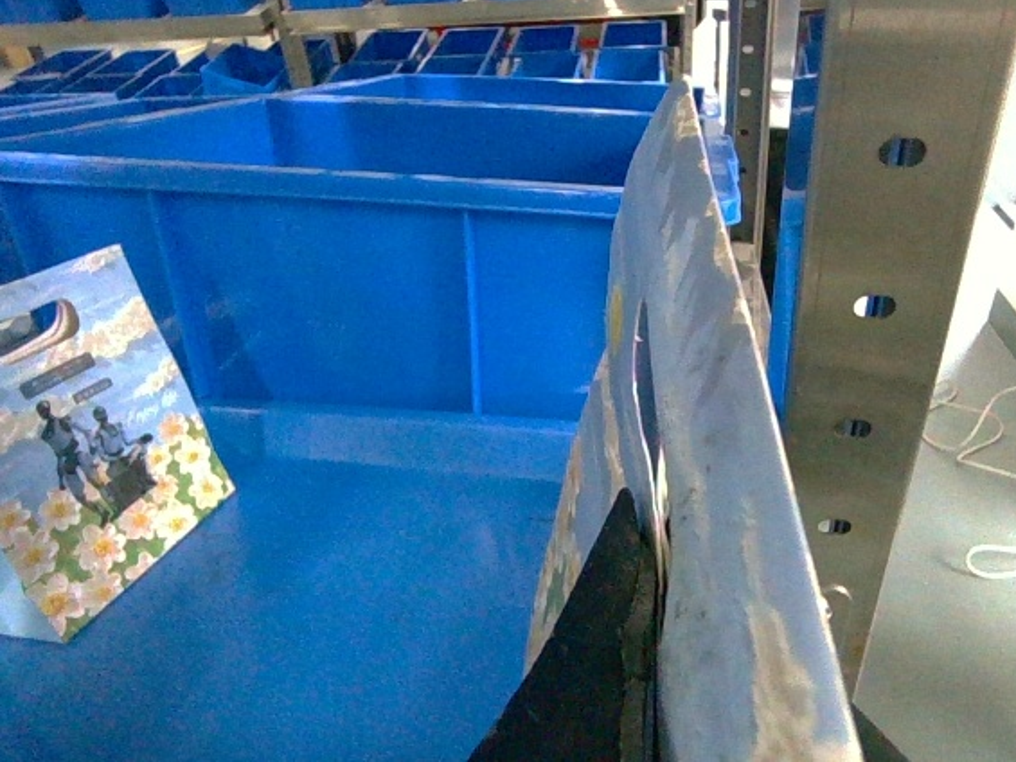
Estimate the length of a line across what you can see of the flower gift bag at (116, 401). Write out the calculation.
Physical size: about 17.4 cm
Opposite edges: (116, 247), (116, 597)
Size in the image = 597 - 247 = 350 px
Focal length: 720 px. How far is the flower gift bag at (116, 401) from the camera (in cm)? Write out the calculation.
Depth = focal length * physical size / size in the image = 720 * 17.4 / 350 = 35.8 cm
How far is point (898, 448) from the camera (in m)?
0.248
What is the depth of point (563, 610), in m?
0.073
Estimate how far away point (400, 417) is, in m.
0.445
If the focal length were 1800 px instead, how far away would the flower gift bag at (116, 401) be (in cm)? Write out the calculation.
Depth = focal length * physical size / size in the image = 1800 * 17.4 / 350 = 89.5 cm
